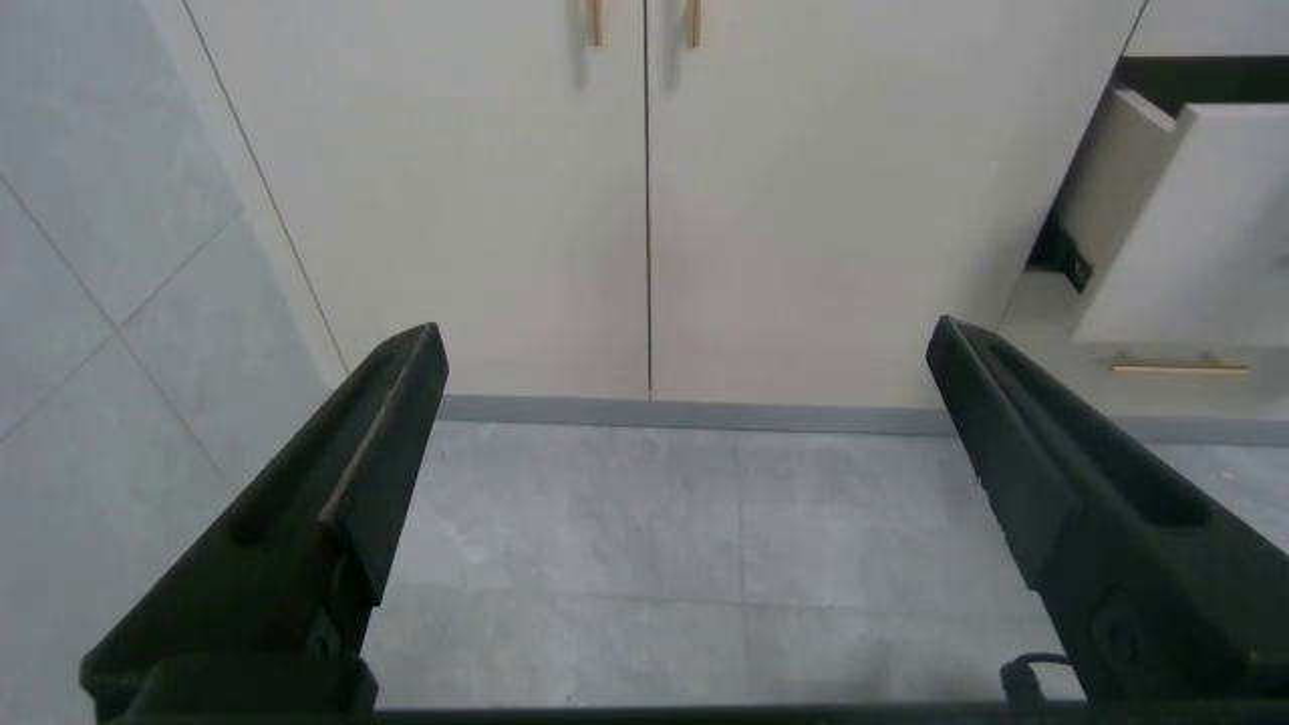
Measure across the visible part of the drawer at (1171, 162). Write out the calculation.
Physical size ~ 26.8 cm
Opposite edges: (1171, 61), (1171, 345)
Size in pixels = 345 - 61 = 284 px
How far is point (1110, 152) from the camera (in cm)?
58.5
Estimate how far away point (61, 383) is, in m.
0.513
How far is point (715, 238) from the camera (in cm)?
70.6
